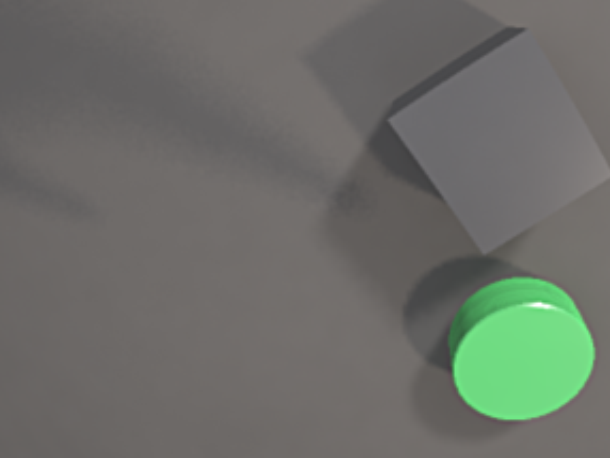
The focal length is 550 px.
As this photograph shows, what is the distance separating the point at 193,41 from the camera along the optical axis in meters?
0.18

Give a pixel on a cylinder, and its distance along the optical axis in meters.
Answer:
[519,350], 0.175 meters

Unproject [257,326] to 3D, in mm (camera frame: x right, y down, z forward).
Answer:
(-20, 38, 215)

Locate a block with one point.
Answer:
(500, 137)

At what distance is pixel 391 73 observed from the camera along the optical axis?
16.9cm

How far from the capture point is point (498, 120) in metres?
0.14

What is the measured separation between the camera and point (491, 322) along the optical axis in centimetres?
17.3

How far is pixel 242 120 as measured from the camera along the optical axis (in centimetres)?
18.4

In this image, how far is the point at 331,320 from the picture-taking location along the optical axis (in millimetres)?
207

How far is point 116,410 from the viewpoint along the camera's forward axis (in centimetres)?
24.9

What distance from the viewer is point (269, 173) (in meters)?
0.19
